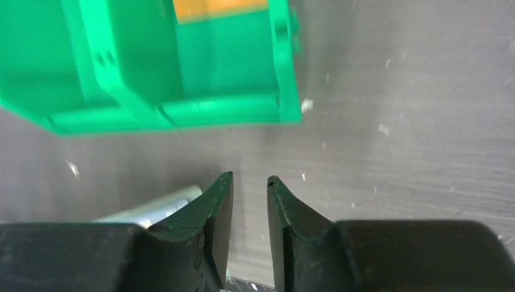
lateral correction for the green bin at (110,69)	left
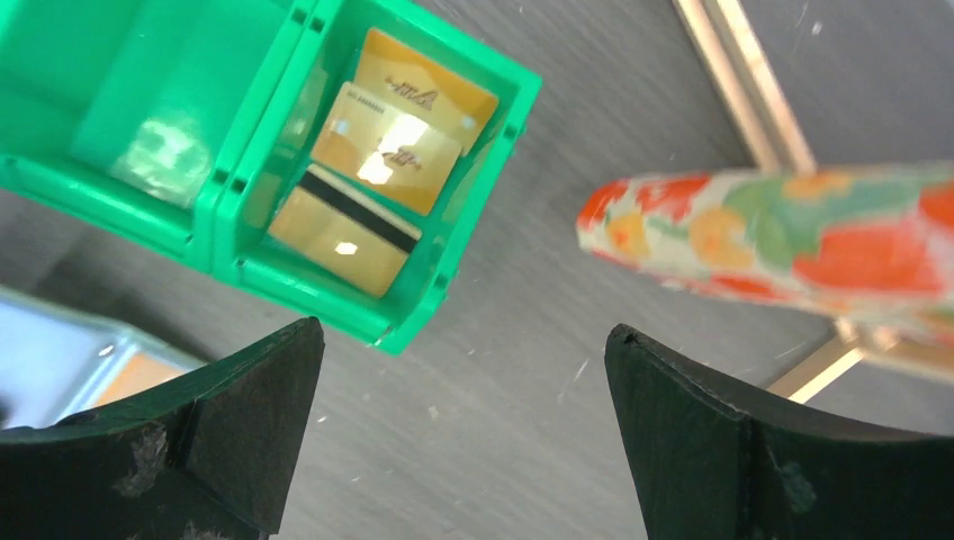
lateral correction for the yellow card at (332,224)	left
